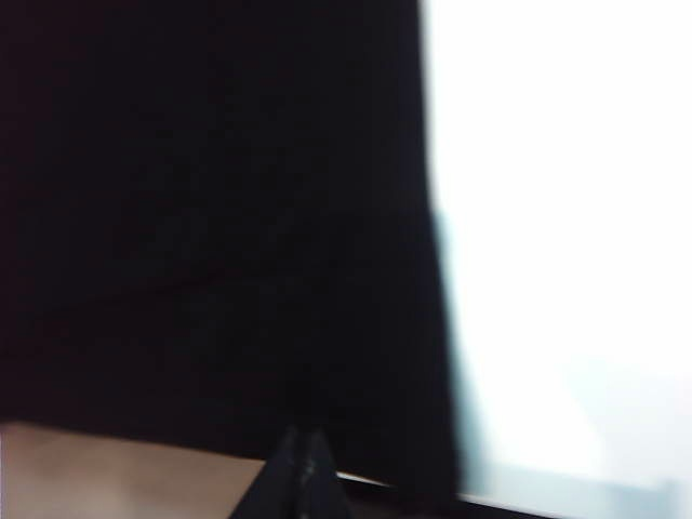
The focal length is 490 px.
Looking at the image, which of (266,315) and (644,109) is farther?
(266,315)

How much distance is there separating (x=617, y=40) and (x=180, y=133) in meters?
0.20

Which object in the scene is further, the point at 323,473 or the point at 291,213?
the point at 291,213

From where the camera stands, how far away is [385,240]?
0.20 meters

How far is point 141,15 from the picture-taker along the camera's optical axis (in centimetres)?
26.7

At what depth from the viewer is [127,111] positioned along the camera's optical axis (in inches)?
10.71

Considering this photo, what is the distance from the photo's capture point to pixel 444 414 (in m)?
0.18

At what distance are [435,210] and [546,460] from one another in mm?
96

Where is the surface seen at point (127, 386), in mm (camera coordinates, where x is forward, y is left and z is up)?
(261, 119, -68)

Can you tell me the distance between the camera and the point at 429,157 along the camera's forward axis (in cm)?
19.3

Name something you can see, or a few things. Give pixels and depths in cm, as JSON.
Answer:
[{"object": "T-shirt", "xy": [217, 216], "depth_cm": 24.0}]

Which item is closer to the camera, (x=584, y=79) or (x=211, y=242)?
(x=584, y=79)

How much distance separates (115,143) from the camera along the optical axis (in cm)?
27.6

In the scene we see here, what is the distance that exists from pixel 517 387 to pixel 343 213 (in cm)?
9.6

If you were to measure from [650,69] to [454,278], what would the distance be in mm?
94

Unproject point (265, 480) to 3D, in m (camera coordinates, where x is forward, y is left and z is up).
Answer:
(0.082, 0.014, -0.037)

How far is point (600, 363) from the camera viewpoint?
0.530ft

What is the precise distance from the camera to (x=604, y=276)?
163 millimetres
